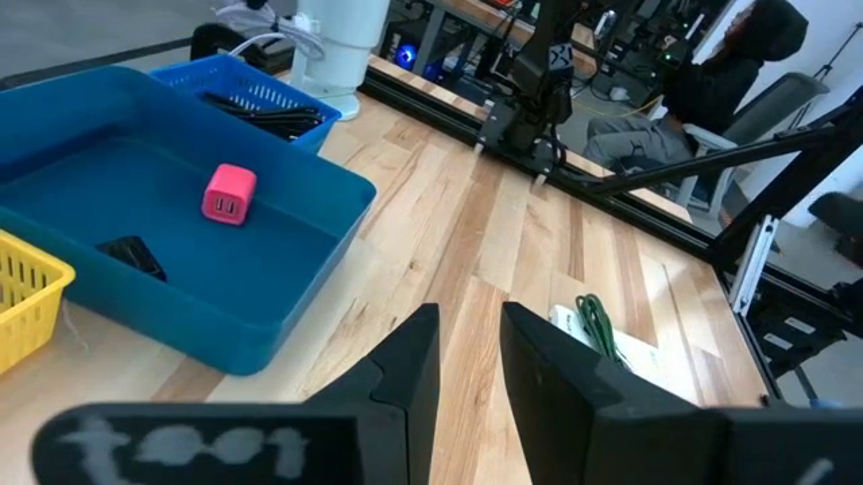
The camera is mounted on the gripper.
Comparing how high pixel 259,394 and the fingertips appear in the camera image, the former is lower.
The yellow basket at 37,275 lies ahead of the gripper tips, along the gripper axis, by 0.119 metres.
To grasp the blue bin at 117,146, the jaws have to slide left.
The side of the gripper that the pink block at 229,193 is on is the left.
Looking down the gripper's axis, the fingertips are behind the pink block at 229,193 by 0.249 metres.
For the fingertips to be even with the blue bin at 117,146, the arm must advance 0.299 metres.
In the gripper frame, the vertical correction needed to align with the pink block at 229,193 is 0.024 metres down.
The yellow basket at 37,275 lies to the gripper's left.
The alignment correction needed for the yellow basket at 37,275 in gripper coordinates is 0.227 metres left and 0.040 metres down.
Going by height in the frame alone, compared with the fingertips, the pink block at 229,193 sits higher.
